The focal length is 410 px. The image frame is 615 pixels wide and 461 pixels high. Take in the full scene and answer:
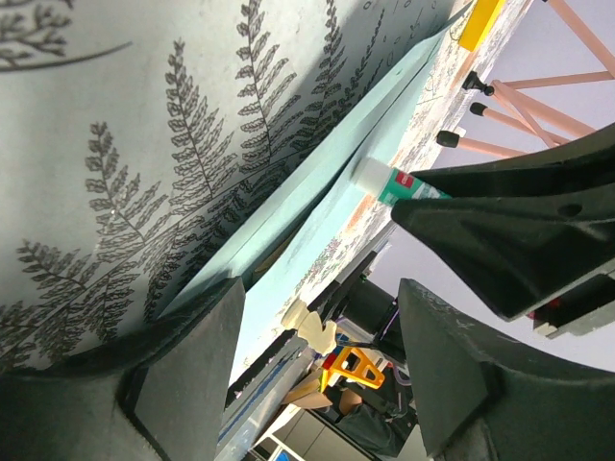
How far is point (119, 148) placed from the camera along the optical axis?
2.67 inches

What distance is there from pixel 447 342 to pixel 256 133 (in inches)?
2.63

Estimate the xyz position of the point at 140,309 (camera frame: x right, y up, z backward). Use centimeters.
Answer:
(-4.2, -2.0, -10.4)

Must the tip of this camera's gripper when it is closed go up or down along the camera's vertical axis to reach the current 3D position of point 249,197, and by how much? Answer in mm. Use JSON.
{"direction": "up", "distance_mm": 30}

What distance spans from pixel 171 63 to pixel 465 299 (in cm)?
88.5

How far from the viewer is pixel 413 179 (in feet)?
0.68

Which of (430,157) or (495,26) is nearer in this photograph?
(495,26)

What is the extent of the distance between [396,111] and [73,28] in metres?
0.19

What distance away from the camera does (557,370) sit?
66 millimetres

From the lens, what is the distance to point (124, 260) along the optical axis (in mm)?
87

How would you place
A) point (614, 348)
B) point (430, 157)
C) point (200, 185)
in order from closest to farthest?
point (200, 185) → point (430, 157) → point (614, 348)

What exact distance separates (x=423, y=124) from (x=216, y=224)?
28.3cm

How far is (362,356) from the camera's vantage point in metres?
1.02

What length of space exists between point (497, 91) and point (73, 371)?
0.62 meters

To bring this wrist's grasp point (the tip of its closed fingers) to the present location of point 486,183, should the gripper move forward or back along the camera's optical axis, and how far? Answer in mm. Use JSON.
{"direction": "forward", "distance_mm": 56}

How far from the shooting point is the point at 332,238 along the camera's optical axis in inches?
10.87

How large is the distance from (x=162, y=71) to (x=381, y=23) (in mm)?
93

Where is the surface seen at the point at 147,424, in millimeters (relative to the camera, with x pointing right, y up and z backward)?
(-27, -33, -71)

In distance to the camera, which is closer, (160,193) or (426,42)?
(160,193)

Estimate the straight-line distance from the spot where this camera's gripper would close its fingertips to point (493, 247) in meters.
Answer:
0.09

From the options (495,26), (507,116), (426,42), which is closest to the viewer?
(426,42)

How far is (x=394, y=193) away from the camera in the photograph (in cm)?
20.7

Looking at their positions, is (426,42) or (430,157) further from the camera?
(430,157)

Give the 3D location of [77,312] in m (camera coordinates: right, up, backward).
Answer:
(-0.046, -0.016, -0.083)

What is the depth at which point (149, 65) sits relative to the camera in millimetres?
63

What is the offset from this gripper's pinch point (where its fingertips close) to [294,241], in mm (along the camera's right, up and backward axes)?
(-9, 15, -32)

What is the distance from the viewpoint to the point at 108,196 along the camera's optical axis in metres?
0.07
